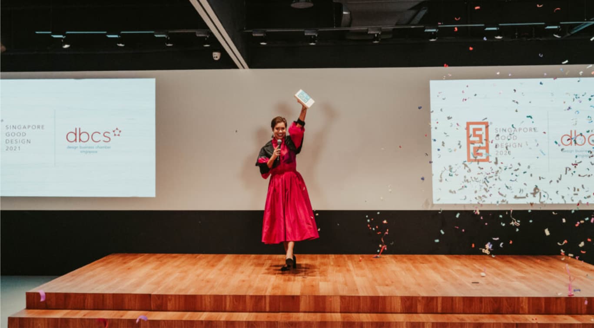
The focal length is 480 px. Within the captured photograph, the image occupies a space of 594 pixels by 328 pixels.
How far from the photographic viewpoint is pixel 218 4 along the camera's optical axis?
3566mm

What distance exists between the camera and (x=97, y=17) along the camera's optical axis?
5.12m

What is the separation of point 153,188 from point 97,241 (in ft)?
2.76

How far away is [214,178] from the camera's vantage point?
5.10 metres

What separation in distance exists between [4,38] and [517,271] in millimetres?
5621

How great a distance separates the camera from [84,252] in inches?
202

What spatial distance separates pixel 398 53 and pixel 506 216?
2.03m

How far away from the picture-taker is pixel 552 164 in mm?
4891

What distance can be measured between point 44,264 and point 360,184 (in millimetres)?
3454

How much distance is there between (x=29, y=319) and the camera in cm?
332

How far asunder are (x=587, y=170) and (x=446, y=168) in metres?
1.41

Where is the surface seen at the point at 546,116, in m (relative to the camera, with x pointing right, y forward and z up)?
(2.54, 4.90, 0.48)

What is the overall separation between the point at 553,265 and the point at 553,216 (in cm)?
70

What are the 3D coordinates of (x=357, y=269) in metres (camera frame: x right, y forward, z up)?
(0.55, 4.33, -0.95)

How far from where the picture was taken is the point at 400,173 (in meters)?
5.03

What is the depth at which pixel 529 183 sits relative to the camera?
16.1ft

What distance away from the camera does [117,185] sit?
5066 mm

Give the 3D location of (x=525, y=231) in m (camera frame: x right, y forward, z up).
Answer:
(2.36, 4.96, -0.70)
